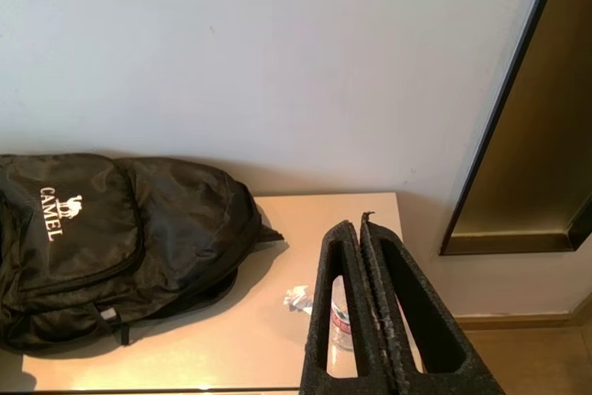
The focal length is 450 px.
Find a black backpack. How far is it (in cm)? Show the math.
Position in the image: (130, 232)
Edge pixels: (2, 254), (262, 232)
Span in pixels = √((262 − 2)² + (254 − 232)²) = 261 px
Real span ≈ 39.1 cm
Distance from the camera = focal length × real span / span in pixels = 450 × 39.1 / 261 = 67.4 cm
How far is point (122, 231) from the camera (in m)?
0.66
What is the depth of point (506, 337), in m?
1.44
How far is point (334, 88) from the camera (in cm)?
62.0
